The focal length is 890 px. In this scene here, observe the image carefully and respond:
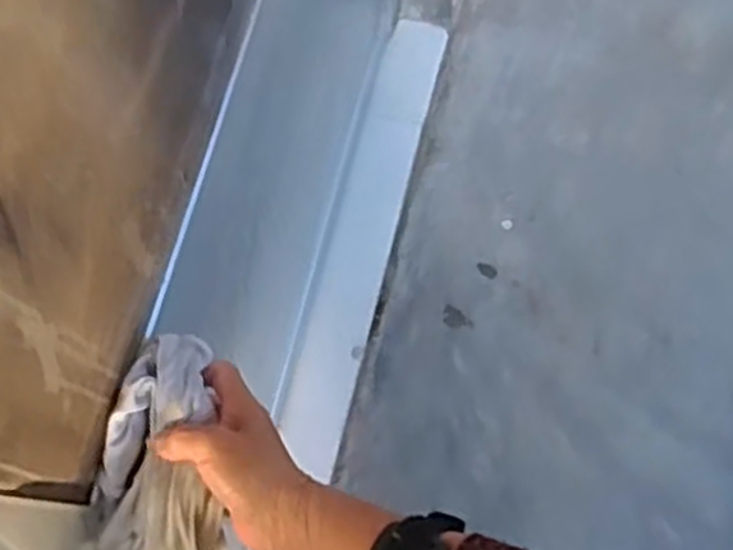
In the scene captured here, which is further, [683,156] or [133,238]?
[683,156]

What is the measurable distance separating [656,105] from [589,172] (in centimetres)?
16.0

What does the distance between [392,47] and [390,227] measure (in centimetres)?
30.5

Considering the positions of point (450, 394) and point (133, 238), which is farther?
point (450, 394)

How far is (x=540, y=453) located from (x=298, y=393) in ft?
1.162

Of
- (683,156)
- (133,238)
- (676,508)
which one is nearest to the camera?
(133,238)

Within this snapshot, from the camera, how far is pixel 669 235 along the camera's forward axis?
1383 millimetres

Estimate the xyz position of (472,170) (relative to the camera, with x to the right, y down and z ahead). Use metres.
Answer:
(0.166, -0.164, 1.410)

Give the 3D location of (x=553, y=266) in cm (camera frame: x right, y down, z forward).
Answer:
(28.2, -1.3, 137.3)

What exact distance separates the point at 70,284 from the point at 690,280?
3.619 feet

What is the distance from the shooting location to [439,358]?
1.325m

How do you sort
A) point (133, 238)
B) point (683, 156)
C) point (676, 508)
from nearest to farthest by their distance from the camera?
point (133, 238)
point (676, 508)
point (683, 156)

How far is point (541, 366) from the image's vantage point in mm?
1333

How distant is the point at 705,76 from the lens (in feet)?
4.788

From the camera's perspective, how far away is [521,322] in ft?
4.413

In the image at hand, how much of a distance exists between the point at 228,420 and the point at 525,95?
104.2 cm

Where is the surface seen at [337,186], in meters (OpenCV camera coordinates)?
(-0.045, -0.135, 1.351)

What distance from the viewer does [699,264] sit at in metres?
1.369

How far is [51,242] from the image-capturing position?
0.446 metres

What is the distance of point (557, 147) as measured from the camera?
1.428 meters

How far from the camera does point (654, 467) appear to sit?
129.5cm

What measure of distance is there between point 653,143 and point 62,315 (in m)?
1.155

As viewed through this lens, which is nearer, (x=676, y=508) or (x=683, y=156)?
(x=676, y=508)
